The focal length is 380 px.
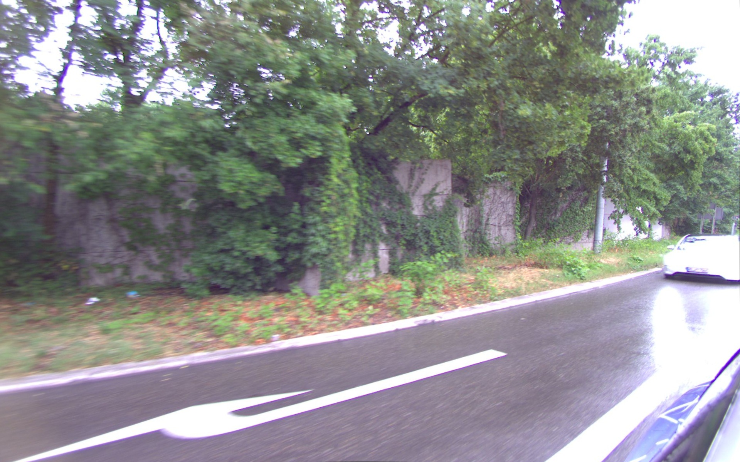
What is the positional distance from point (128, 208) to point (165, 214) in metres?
0.71

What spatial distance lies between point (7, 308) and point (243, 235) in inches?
144

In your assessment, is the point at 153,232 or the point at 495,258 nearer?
the point at 153,232

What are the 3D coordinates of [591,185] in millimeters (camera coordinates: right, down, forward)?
(10558, -1839, 17877)

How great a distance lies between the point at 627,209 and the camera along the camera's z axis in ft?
69.0

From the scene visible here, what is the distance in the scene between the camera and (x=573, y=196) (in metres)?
17.9

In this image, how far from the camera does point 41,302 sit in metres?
6.23

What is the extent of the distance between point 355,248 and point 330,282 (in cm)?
271

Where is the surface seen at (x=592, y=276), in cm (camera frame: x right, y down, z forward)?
(647, 137, 1091)

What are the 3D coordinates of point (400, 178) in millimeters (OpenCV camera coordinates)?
(1009, -1325, 10898)

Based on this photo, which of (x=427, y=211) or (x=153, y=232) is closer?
(x=153, y=232)

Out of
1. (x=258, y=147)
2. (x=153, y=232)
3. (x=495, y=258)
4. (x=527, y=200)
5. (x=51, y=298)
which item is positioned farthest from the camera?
(x=527, y=200)

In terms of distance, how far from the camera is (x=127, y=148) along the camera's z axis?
16.3ft

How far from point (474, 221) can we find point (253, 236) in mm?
9916

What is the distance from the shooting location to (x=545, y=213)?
17982mm

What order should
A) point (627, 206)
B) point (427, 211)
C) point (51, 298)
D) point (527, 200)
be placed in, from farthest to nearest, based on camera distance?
point (627, 206)
point (527, 200)
point (427, 211)
point (51, 298)

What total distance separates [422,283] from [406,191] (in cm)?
375

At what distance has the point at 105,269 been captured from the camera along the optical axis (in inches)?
306

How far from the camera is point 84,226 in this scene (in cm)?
752

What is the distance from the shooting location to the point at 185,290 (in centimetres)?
683

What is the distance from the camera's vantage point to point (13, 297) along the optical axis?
6572 millimetres

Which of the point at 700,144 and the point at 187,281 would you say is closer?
the point at 187,281

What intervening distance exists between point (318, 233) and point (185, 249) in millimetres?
3689
